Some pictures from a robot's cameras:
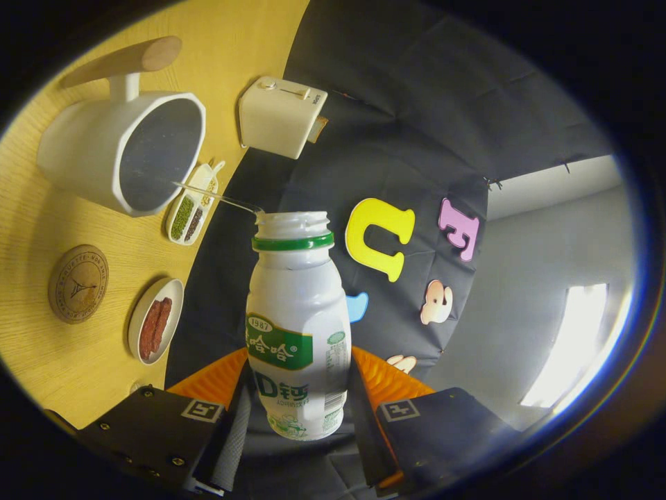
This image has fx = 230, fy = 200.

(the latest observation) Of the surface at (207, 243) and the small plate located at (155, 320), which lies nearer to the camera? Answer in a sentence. Checking the surface at (207, 243) against the small plate located at (155, 320), the one with less depth is the small plate located at (155, 320).
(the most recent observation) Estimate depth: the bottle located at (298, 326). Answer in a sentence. The bottle located at (298, 326) is at a depth of 8.4 cm.
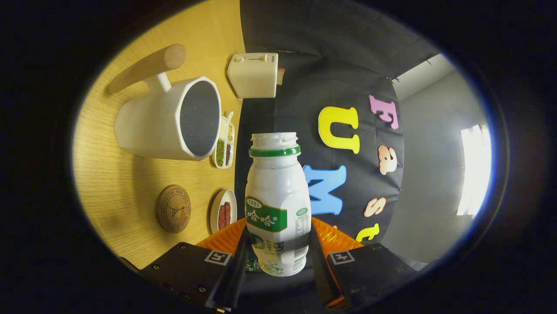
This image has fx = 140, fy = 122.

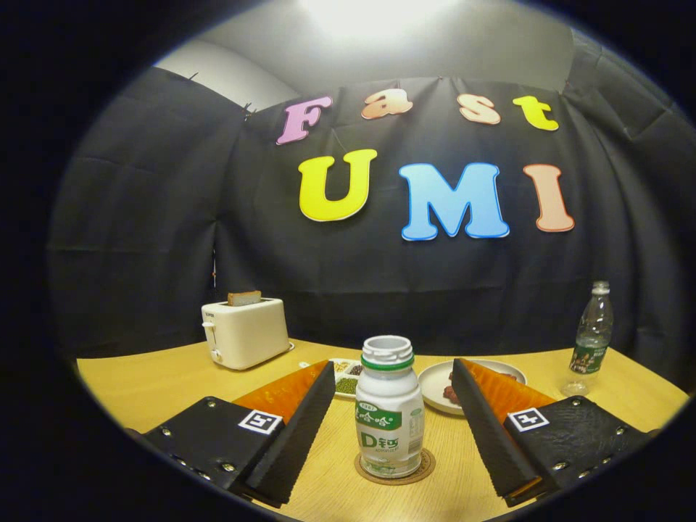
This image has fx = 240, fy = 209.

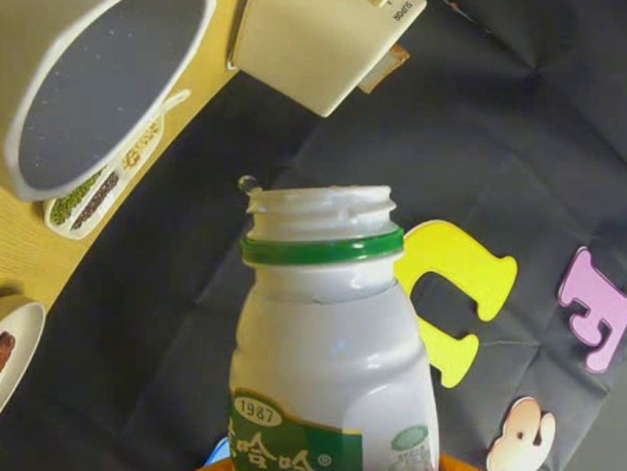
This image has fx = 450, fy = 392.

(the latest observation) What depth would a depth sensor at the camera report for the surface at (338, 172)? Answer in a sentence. The scene depth at the surface at (338, 172) is 66.3 cm.
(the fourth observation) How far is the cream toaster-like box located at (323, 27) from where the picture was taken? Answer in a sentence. The cream toaster-like box located at (323, 27) has a depth from the camera of 38.4 cm.
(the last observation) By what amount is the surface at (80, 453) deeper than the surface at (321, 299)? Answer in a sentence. The range offset of the surface at (80, 453) beyond the surface at (321, 299) is 38.4 cm.
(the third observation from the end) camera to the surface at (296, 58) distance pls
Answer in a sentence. Relative to the camera, the surface at (296, 58) sits at a depth of 61.8 cm.
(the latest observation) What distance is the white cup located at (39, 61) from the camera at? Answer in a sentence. Seen from the camera, the white cup located at (39, 61) lies at a depth of 6.7 cm.
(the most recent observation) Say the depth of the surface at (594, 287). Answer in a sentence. In camera coordinates, the surface at (594, 287) has a depth of 80.3 cm.
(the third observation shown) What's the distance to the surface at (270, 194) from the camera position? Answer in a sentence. The surface at (270, 194) sits 75.5 cm from the camera.
